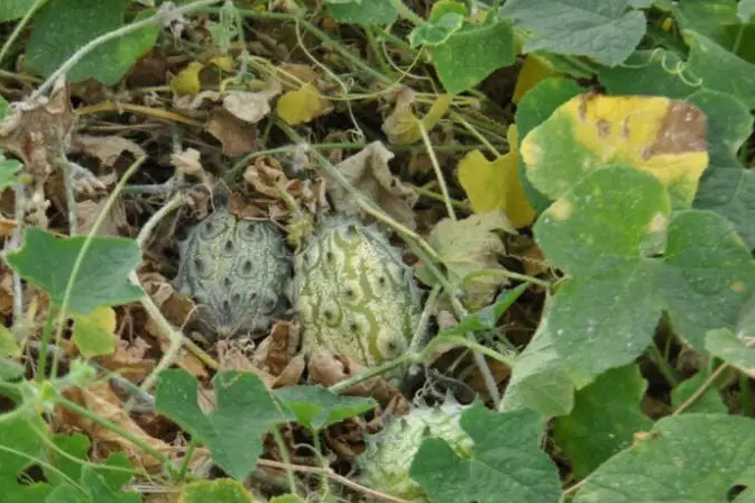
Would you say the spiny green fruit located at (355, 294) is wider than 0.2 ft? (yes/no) yes
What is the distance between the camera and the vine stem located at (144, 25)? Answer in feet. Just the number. 4.4
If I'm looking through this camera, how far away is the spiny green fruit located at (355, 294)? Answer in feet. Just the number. 4.2
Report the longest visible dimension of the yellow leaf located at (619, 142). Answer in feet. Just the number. 0.4
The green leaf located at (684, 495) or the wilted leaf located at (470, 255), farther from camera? wilted leaf
